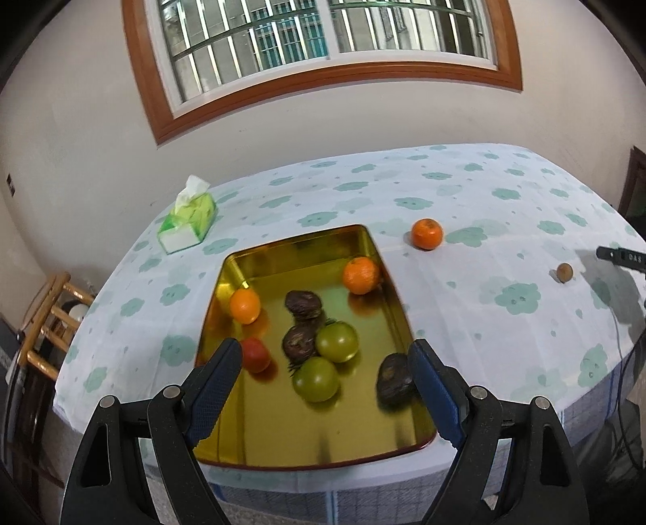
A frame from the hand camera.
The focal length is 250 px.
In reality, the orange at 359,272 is 3.7 cm wide.
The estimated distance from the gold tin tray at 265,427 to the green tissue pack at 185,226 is 38.0 cm.
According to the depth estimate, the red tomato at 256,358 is 20.7 cm from the camera.
